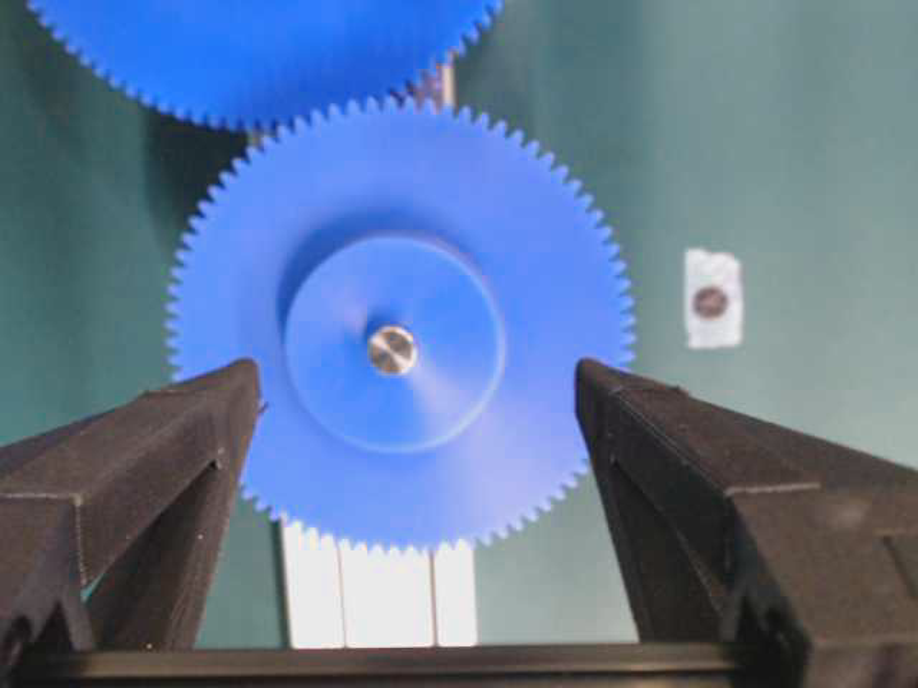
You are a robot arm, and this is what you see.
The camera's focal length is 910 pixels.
Edge to edge, the larger gear located at (416, 237) spans 12 centimeters.
The scene depth at the larger gear located at (416, 237) is 23 centimeters.
In the real scene, the larger gear located at (416, 237) and the small gear located at (218, 63) are separated by 7 centimeters, point to point.
